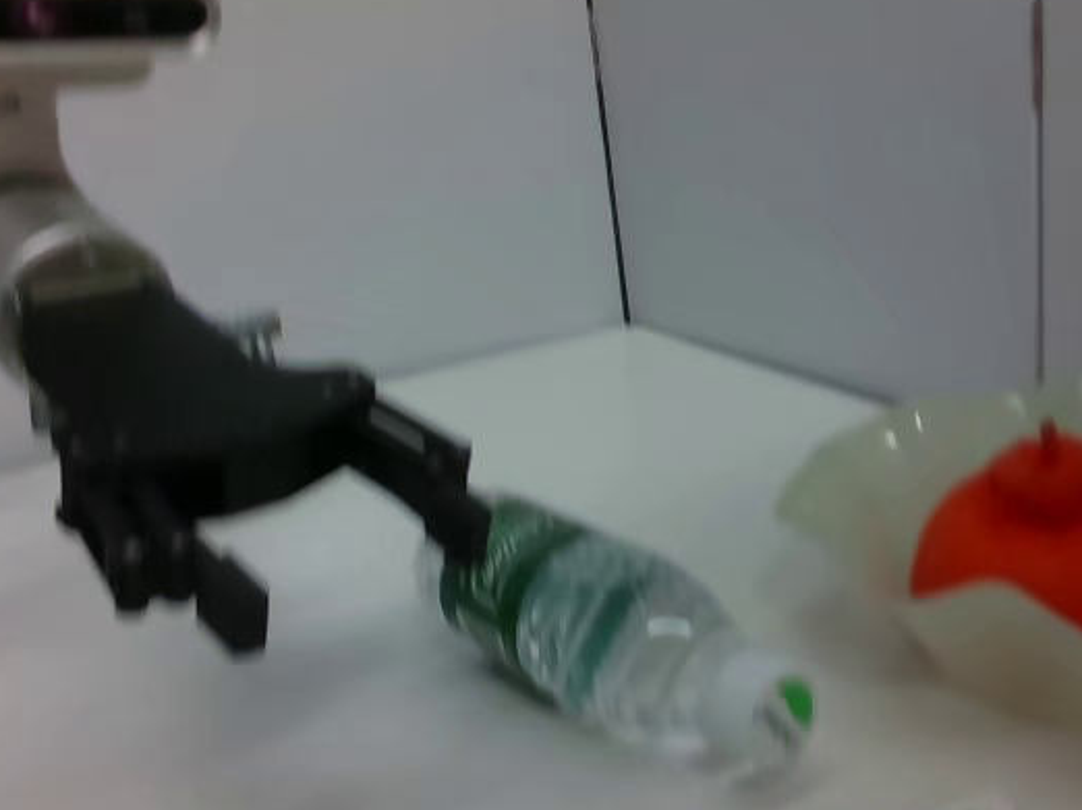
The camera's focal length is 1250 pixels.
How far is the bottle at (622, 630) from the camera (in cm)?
42.1
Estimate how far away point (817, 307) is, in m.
0.750
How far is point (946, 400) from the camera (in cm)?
52.0
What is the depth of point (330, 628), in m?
0.527
